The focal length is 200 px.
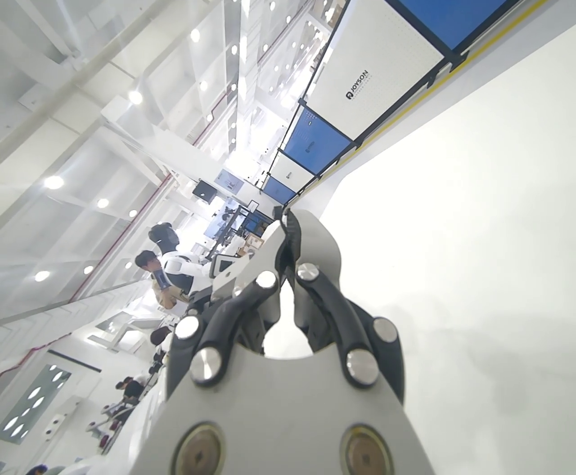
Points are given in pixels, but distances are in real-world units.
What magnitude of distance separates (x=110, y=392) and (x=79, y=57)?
5398mm

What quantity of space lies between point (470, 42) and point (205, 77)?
13.858 feet

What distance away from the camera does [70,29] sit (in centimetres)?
226.5

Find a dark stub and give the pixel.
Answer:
[276,209]

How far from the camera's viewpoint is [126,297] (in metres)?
4.31

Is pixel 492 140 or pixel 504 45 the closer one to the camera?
pixel 492 140

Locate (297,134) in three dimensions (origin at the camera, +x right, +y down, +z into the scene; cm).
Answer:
(-6.0, -144.6, 326.3)

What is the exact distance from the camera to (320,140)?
314.5 cm

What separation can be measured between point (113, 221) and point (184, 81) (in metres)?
3.06

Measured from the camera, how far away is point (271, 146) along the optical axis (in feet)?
17.41

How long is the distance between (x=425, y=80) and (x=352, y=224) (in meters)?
2.39

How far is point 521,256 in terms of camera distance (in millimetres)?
156

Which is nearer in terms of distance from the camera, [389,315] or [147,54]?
[389,315]

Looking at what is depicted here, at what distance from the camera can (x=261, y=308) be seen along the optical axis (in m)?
0.08

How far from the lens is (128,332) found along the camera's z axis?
150.55 inches

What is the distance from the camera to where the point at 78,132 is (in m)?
2.62

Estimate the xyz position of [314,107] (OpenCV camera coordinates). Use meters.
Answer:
(0.185, -1.602, 2.756)

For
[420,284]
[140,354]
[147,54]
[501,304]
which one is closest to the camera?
[501,304]
